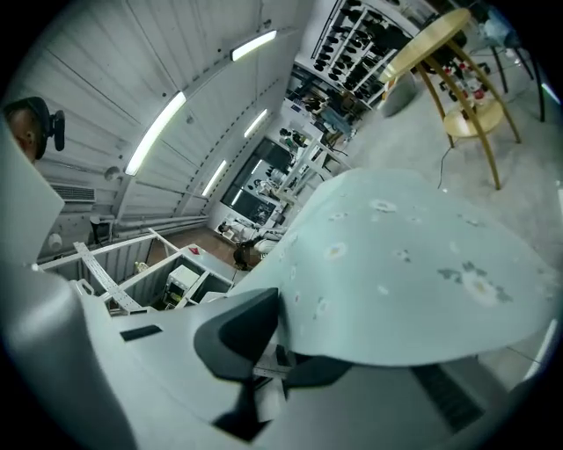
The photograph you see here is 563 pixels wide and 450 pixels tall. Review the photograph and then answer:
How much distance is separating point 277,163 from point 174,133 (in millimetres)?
3474

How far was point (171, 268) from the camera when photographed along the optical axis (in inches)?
51.51

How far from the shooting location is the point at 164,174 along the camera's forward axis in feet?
6.650

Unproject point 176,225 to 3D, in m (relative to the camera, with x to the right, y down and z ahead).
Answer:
(-2.644, 0.069, 2.809)

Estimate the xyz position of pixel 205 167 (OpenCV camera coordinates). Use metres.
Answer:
(-2.074, -1.504, 3.153)

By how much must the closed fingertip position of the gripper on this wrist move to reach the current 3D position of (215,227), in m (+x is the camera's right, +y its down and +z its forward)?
(-2.428, 0.112, 4.423)

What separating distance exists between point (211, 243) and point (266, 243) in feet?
10.310

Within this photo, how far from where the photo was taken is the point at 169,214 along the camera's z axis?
9.438 ft

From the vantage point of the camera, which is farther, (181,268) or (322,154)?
(322,154)

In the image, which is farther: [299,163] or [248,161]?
[248,161]

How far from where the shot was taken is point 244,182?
453.1 cm

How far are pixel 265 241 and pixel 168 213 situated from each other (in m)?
3.084

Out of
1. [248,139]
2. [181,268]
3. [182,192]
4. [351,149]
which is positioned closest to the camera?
[181,268]

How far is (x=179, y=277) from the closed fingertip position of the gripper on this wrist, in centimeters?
150.8

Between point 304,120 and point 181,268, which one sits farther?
point 304,120

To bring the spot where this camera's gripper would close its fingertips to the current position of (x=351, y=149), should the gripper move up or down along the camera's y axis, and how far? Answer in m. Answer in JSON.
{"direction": "up", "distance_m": 1.538}

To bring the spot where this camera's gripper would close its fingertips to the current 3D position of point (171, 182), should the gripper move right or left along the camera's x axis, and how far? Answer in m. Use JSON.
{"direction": "left", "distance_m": 2.444}

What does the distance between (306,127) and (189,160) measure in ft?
14.864

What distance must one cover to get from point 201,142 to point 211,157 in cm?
64.7

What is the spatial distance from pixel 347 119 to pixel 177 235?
589.3 cm

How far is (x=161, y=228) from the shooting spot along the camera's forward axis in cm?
222.5

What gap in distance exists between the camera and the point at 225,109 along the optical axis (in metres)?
2.423

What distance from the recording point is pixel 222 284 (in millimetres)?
1554

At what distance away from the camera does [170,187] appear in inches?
95.31

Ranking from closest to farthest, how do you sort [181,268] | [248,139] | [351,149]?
[181,268], [351,149], [248,139]

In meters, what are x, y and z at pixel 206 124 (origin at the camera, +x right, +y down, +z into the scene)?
(-1.634, -2.133, 2.245)

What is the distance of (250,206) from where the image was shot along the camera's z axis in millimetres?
4638
